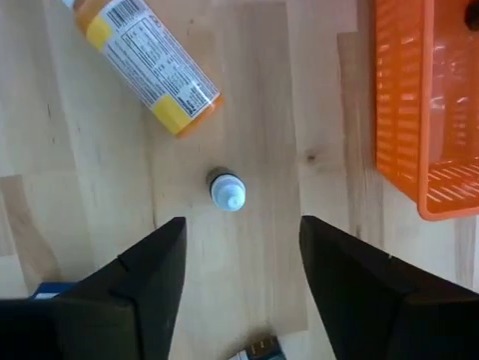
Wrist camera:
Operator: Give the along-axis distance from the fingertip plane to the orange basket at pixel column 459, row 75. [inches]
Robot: 4.8
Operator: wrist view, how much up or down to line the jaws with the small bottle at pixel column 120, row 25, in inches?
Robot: 2.7 up
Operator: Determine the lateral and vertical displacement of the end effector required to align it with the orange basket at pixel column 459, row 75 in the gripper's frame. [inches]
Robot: 5.7 right / 1.8 up
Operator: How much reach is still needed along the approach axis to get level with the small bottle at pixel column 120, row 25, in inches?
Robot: 2.6
